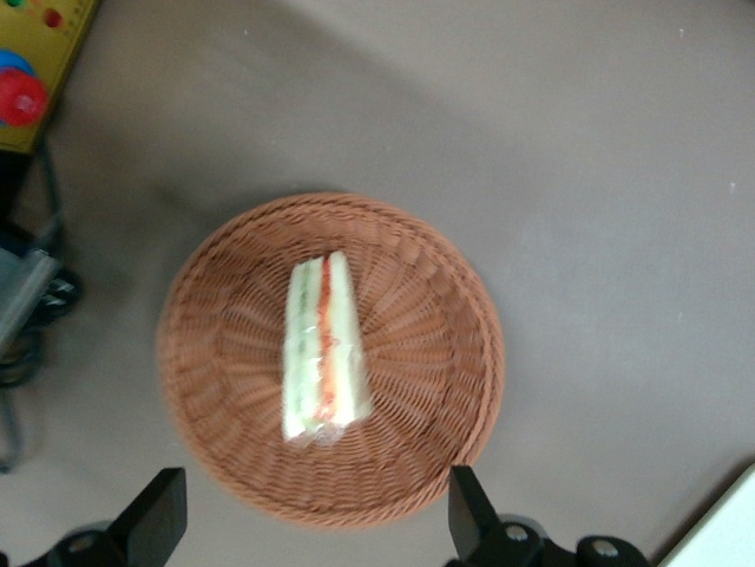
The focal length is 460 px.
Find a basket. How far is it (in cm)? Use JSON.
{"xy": [454, 356], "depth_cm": 41.5}
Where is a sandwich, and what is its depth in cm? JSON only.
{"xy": [321, 352], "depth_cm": 33.9}
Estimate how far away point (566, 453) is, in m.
0.439
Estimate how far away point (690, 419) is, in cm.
42.8
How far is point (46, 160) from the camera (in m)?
0.424
